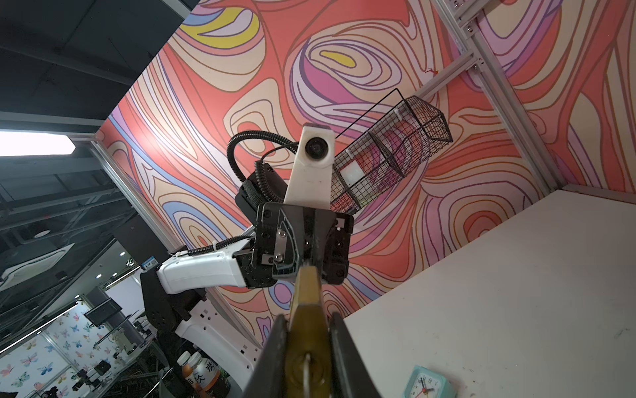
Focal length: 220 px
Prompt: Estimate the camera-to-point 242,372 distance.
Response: Close to 41.7 cm.

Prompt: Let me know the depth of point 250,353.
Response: Around 44.0 cm.

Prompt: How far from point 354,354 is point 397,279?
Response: ~72.8 cm

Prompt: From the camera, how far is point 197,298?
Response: Somewhere near 44.1 cm.

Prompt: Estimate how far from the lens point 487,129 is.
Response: I'd say 59.3 cm.

